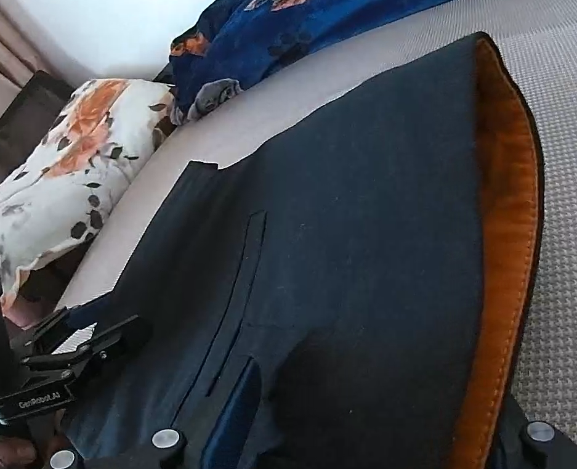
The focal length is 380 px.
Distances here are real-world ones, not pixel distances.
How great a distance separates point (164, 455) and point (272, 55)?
1.717ft

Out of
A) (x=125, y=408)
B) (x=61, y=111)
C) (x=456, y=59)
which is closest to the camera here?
(x=456, y=59)

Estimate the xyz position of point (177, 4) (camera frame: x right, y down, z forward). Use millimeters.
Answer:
(-249, -476, 661)

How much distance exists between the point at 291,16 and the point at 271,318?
442mm

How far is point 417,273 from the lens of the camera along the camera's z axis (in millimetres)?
84

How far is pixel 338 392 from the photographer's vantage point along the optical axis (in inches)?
3.44

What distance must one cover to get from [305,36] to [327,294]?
44.7 cm

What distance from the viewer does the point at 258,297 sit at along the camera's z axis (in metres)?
0.146

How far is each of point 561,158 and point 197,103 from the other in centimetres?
58.3

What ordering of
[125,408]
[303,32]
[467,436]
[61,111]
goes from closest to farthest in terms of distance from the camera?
[467,436], [125,408], [303,32], [61,111]

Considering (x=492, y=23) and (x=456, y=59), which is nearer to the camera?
(x=456, y=59)

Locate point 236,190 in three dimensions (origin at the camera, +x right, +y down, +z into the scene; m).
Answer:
(-0.029, -0.025, 0.209)

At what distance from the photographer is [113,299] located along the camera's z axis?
284 mm

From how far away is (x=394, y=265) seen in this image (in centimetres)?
9.2

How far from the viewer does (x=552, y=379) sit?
8.7cm

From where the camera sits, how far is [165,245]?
252 millimetres

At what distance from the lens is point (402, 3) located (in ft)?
1.201

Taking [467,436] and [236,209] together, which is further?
[236,209]

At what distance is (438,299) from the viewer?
77 millimetres

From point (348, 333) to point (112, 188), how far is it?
2.162 feet

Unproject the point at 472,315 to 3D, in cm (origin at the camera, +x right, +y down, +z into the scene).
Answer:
(3.6, 1.6, 6.8)

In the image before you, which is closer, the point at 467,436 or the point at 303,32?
the point at 467,436

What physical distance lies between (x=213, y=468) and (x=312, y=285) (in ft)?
0.213
